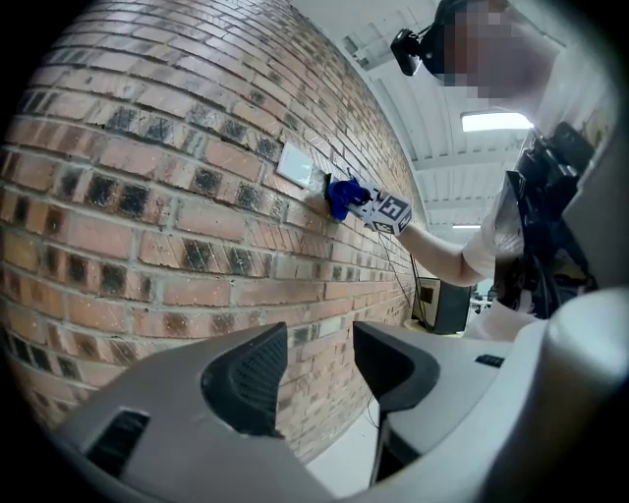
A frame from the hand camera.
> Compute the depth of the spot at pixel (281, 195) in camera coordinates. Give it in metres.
0.310 metres
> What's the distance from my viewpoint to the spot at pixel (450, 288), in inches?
39.0 inches
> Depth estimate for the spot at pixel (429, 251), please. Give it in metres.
0.350 metres
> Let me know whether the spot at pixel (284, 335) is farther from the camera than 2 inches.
Yes
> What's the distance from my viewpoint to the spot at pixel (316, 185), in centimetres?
38.6 centimetres
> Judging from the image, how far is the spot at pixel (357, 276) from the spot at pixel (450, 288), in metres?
1.101 metres
